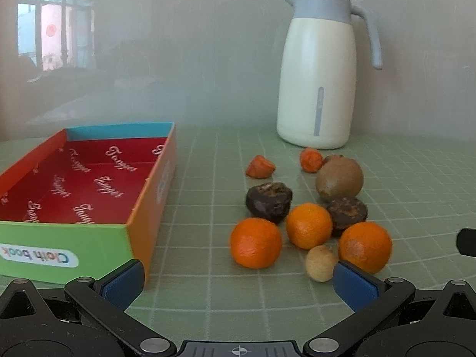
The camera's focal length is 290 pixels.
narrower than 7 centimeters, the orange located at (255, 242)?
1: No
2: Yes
2
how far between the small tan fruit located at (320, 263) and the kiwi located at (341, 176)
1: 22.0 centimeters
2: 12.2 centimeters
2
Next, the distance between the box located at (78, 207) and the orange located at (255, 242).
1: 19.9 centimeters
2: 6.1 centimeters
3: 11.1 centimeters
1
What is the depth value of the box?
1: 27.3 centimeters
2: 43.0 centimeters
1
